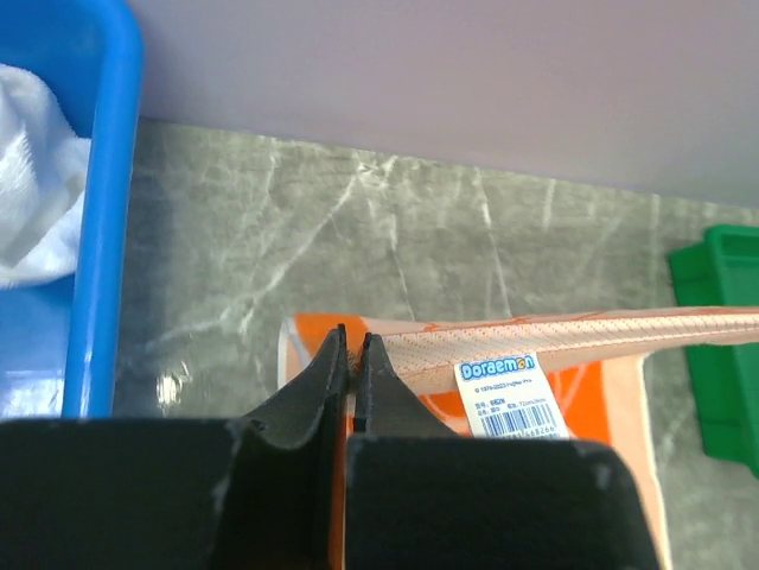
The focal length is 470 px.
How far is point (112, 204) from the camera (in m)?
0.211
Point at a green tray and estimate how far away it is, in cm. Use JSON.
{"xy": [715, 272], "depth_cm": 45.3}
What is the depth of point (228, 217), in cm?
35.4
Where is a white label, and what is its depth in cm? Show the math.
Location: (510, 403)
Endpoints: (464, 407), (551, 394)
Apparent size = √((551 − 464)² + (407 − 394)²) = 88 px
Actual size ≈ 3.2 cm
Depth = focal length × actual size ÷ apparent size = 470 × 3.2 ÷ 88 = 17.1 cm
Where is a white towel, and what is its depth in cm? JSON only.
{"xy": [43, 157], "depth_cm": 25.8}
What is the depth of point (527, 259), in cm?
44.5
